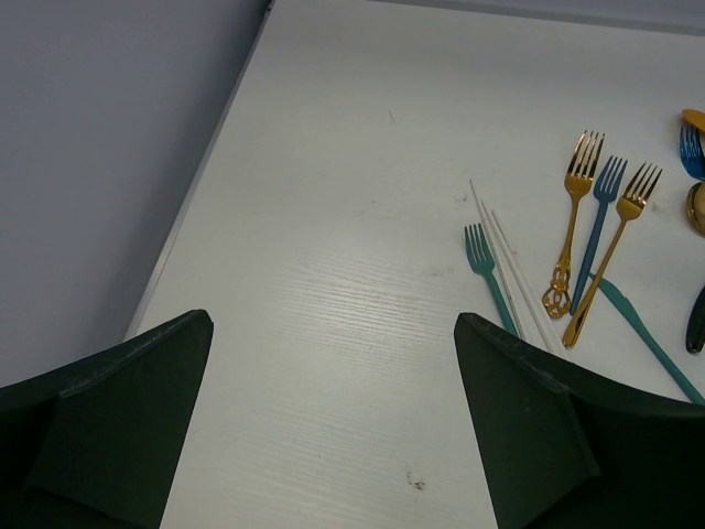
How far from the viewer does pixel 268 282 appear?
1.388 feet

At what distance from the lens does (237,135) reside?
0.498 metres

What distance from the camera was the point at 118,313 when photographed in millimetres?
450

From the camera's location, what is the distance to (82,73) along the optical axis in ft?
1.149

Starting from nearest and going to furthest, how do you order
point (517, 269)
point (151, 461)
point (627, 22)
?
1. point (151, 461)
2. point (517, 269)
3. point (627, 22)

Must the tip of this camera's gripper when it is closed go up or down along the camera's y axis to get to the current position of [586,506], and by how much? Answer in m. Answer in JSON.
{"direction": "down", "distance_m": 0.022}

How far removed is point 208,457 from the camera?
1.193 ft

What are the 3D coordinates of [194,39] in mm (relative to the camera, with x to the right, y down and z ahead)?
(-175, -265, 486)

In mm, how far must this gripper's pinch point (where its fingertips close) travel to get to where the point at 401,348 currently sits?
252

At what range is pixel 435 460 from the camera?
1.156 ft

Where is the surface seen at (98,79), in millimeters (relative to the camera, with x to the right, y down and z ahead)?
(-216, -166, 368)

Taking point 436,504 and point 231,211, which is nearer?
point 436,504

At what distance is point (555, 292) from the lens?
0.399 m

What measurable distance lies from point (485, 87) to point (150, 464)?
1.699ft

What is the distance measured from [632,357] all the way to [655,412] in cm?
37.8

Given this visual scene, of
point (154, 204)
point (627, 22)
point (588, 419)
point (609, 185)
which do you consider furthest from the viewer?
point (627, 22)

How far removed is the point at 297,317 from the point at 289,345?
2.7 cm

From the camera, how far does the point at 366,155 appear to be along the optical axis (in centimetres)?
47.3

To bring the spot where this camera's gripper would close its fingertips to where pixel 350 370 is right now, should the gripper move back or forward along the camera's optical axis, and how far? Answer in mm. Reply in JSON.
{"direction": "forward", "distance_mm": 235}

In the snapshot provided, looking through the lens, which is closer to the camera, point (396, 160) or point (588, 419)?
point (588, 419)

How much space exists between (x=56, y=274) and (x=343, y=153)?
300 mm

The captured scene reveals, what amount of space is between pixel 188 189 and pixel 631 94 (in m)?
0.526

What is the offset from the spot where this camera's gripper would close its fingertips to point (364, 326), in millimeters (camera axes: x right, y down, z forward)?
(20, 34, 250)

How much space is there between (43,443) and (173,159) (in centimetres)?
47.5

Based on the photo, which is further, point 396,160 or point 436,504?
point 396,160

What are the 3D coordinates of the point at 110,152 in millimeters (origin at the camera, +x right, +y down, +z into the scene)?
(-222, -111, 399)

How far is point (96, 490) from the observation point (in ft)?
0.275
